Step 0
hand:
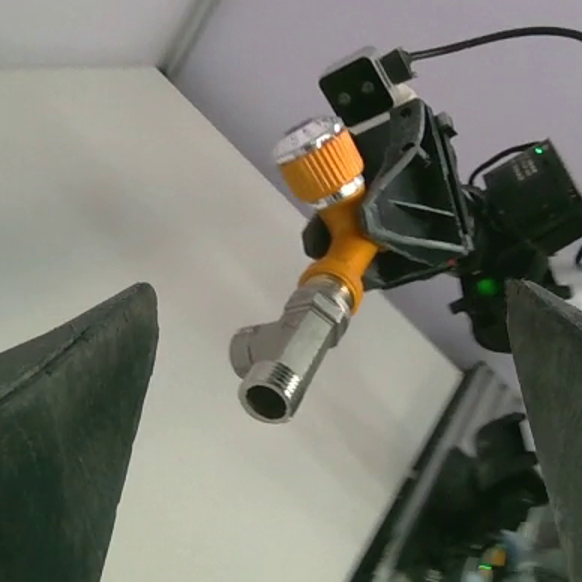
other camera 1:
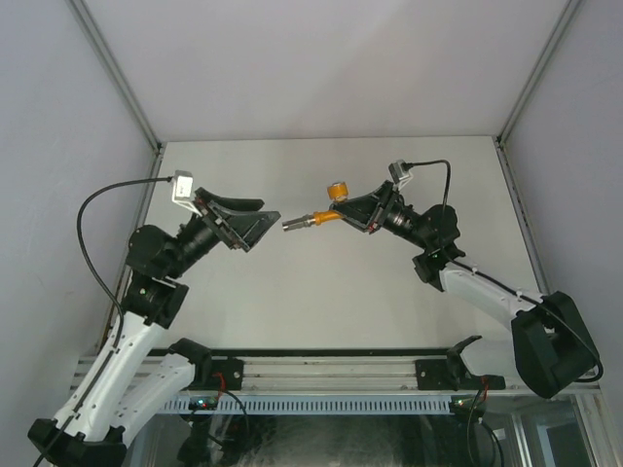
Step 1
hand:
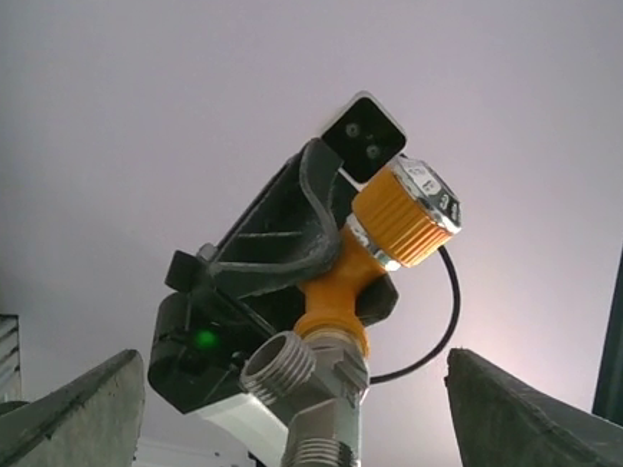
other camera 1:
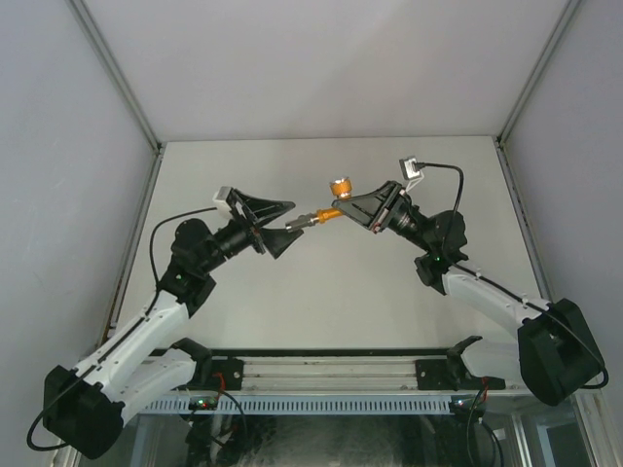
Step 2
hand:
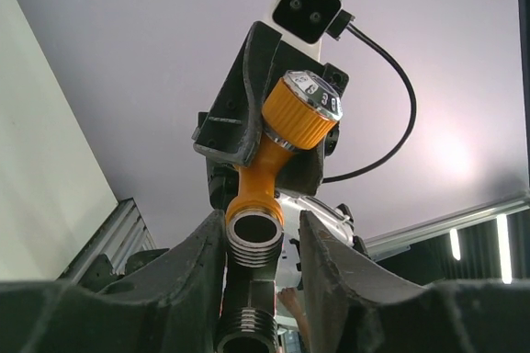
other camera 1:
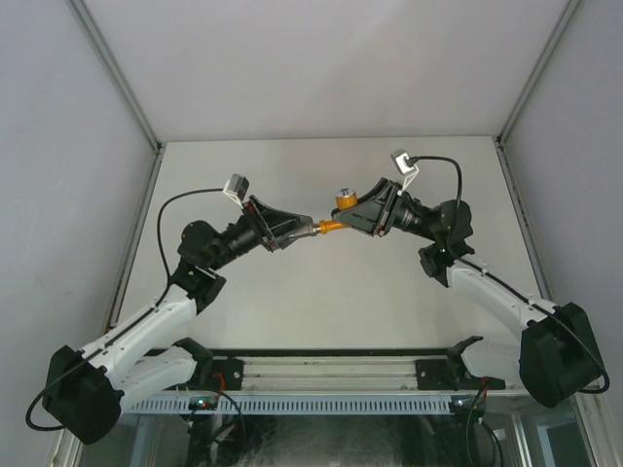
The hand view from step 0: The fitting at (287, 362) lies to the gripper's left.
